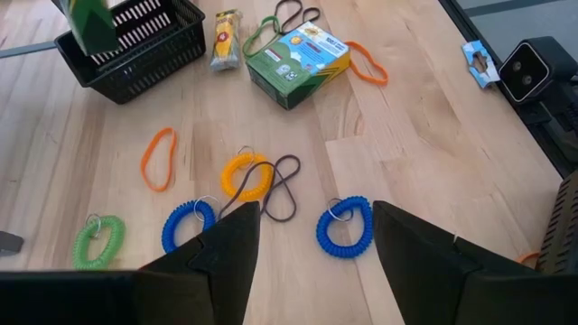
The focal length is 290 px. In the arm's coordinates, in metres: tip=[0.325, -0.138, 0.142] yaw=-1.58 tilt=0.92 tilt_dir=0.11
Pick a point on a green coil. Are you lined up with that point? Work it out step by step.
Green coil: at (97, 242)
Going straight down, the gripper lands at: (331, 286)
Gap right in the image ≈ -0.219 m
Gap up in the image ≈ 0.042 m
Image right, in the arm's axes = (cos(yaw), sin(yaw)) = (cos(-1.58), sin(-1.58)) = (-0.009, -1.000)
Image up, in the arm's axes = (-sin(yaw), cos(yaw)) = (1.000, -0.009)
Move = gap right × image right + gap up × image up = -0.219 × (-0.009, -1.000) + 0.042 × (1.000, -0.009) = (0.044, 0.219) m
New position = tip + move = (0.325, -0.138) + (0.044, 0.219) = (0.369, 0.081) m
Distance to move = √(0.044² + 0.219²) = 0.223 m
Lined up (within 0.02 m)? 0.223 ≥ 0.02, so no
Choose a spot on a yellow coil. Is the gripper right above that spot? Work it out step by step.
Yellow coil: at (246, 177)
Going straight down, the gripper lands at: (331, 286)
Gap right in the image ≈ -0.077 m
Gap up in the image ≈ 0.101 m
Image right, in the arm's axes = (cos(yaw), sin(yaw)) = (cos(-1.58), sin(-1.58)) = (-0.009, -1.000)
Image up, in the arm's axes = (-sin(yaw), cos(yaw)) = (1.000, -0.009)
Move = gap right × image right + gap up × image up = -0.077 × (-0.009, -1.000) + 0.101 × (1.000, -0.009) = (0.102, 0.076) m
New position = tip + move = (0.325, -0.138) + (0.102, 0.076) = (0.427, -0.062) m
Distance to move = √(0.102² + 0.076²) = 0.127 m
Lined up (within 0.02 m)? 0.127 ≥ 0.02, so no
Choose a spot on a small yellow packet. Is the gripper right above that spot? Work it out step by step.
Small yellow packet: at (224, 38)
Going straight down, the gripper lands at: (331, 286)
Gap right in the image ≈ -0.110 m
Gap up in the image ≈ 0.276 m
Image right, in the arm's axes = (cos(yaw), sin(yaw)) = (cos(-1.58), sin(-1.58)) = (-0.009, -1.000)
Image up, in the arm's axes = (-sin(yaw), cos(yaw)) = (1.000, -0.009)
Move = gap right × image right + gap up × image up = -0.110 × (-0.009, -1.000) + 0.276 × (1.000, -0.009) = (0.277, 0.108) m
New position = tip + move = (0.325, -0.138) + (0.277, 0.108) = (0.602, -0.030) m
Distance to move = √(0.277² + 0.108²) = 0.297 m
Lined up (within 0.02 m)? 0.297 ≥ 0.02, so no
